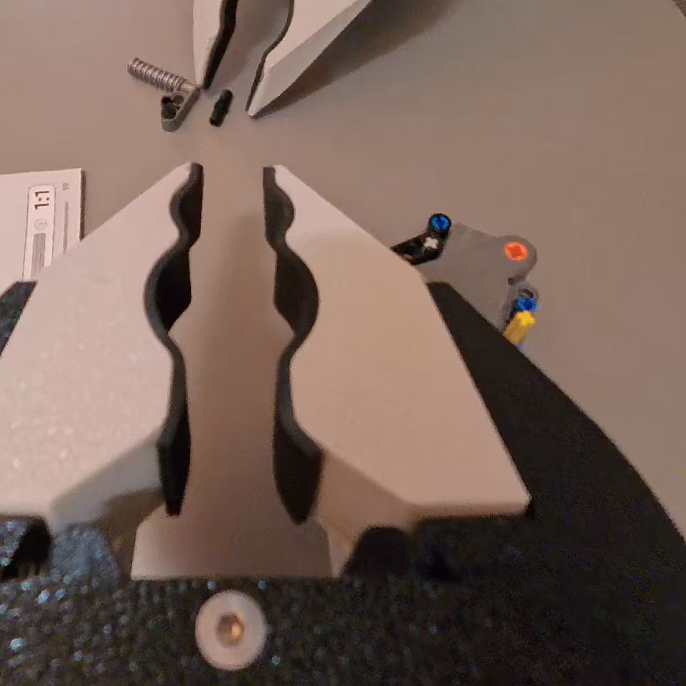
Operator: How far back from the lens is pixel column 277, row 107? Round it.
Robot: 23 centimetres
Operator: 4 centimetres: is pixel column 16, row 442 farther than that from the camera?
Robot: yes
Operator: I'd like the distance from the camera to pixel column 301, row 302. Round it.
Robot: 10 centimetres
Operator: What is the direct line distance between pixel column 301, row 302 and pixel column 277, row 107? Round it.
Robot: 15 centimetres
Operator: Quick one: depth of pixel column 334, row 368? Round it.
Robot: 8 centimetres
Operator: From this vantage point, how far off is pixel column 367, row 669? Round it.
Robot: 5 centimetres
